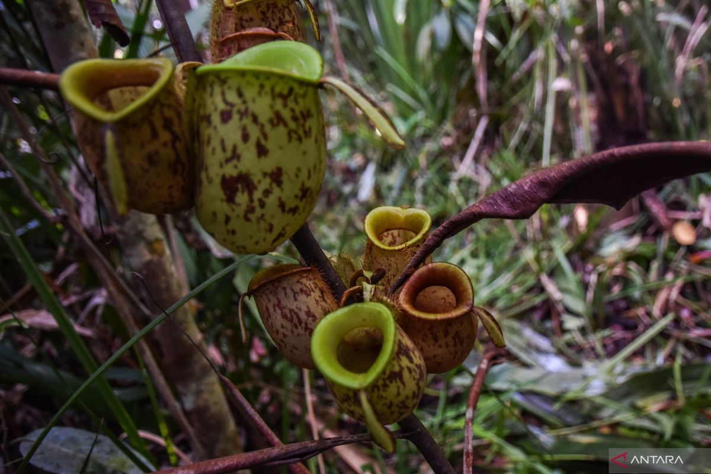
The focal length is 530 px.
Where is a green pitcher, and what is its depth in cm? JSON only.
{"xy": [263, 143], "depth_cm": 19.6}
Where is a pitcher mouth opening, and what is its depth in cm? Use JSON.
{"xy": [114, 86], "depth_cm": 20.6}
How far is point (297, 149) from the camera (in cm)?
20.2
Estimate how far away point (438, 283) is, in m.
0.278
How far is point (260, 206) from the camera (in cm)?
20.0
